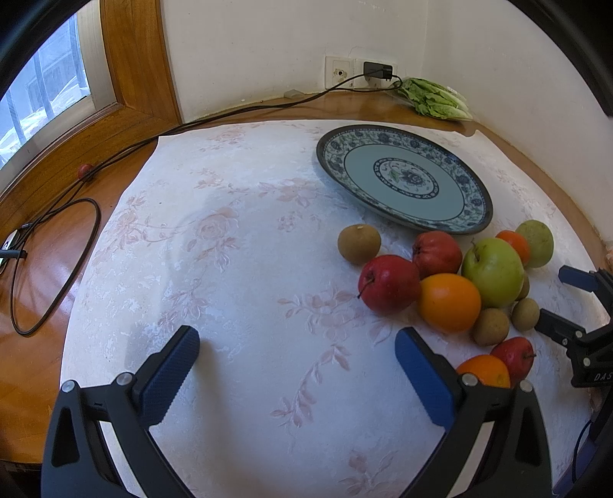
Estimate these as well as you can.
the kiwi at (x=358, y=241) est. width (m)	0.025
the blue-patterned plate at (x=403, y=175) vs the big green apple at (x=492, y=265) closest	big green apple
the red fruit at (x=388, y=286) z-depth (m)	0.102
